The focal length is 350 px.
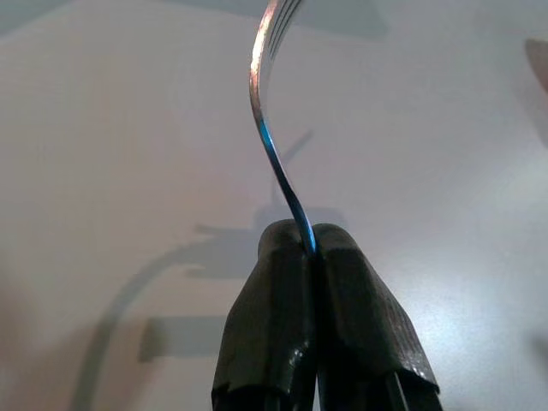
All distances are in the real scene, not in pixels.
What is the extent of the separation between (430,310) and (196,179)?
0.424 ft

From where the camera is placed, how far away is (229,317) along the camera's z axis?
2.74 inches

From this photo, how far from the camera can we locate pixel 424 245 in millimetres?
188

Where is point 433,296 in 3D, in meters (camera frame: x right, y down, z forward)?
(0.077, 0.045, 0.171)

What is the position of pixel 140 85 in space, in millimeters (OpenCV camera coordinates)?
(-76, -67, 195)

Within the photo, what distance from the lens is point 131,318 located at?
5.09 inches

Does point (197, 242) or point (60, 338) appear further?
point (197, 242)

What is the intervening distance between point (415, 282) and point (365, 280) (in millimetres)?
118

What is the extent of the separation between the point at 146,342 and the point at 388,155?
6.81 inches

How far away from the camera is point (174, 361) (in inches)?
4.88

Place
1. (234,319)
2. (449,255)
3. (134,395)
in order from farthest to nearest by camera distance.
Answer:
(449,255), (134,395), (234,319)

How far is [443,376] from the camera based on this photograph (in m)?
0.15

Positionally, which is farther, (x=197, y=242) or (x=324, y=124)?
(x=324, y=124)

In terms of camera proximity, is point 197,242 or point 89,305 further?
point 197,242

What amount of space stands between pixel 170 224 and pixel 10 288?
0.06 meters

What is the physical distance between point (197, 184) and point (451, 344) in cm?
14.1

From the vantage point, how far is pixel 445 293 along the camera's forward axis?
0.573 ft

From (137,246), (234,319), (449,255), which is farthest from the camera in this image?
(449,255)

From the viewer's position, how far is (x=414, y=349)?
6.3 centimetres

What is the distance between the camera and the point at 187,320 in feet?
0.44

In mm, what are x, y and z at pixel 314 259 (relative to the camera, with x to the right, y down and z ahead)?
(9, 12, 80)

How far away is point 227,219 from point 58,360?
8.2 centimetres

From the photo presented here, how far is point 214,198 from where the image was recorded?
16.8 centimetres
